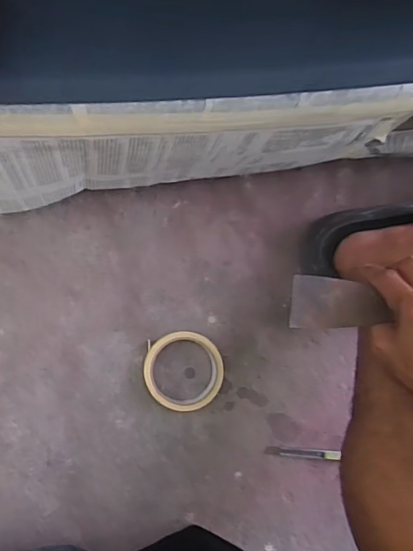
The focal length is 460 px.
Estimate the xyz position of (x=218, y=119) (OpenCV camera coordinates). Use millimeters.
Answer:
(6, -115, 383)

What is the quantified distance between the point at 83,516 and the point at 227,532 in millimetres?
187

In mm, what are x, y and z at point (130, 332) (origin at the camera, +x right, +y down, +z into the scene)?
(-92, 69, 544)

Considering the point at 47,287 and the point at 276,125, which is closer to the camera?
the point at 276,125

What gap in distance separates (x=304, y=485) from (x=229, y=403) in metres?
0.15

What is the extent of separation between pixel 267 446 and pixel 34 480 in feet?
0.98

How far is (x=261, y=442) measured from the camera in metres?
0.57

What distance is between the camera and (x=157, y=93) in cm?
36.6

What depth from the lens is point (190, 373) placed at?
0.56m

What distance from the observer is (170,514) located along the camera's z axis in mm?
535

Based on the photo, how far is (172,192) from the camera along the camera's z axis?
57.1cm

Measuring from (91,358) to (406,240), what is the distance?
367 mm

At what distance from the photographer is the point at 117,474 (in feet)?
1.72

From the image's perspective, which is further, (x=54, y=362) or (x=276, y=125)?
(x=54, y=362)

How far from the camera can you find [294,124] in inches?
16.16

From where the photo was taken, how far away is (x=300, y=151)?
0.48 metres

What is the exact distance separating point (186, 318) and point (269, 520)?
11.28 inches

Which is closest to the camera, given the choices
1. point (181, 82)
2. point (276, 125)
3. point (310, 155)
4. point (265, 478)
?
point (181, 82)

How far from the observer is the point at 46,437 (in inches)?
20.14

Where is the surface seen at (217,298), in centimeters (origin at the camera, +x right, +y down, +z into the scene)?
(1.2, 3.0, 57.1)

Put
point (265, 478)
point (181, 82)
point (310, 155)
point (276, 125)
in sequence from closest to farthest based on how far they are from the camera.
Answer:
point (181, 82)
point (276, 125)
point (310, 155)
point (265, 478)

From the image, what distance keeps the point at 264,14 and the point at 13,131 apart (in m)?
0.20
